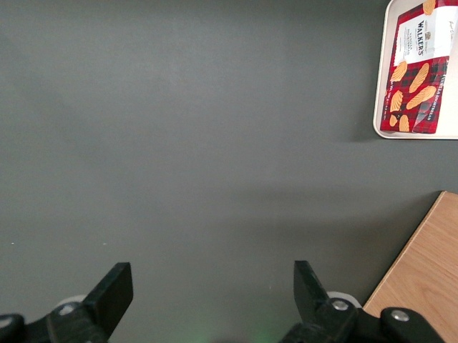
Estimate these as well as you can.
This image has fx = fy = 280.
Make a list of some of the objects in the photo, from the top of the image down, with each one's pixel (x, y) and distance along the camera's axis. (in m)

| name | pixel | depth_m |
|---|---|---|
| red cookie box | [424, 117] | 0.451 |
| brown wooden board | [423, 279] | 0.523 |

